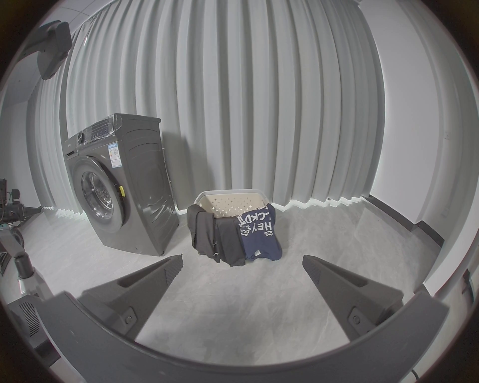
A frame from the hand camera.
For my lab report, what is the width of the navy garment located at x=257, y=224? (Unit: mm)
150 mm
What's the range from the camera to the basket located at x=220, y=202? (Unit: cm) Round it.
82 cm
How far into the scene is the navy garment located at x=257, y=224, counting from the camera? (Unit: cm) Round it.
56 cm
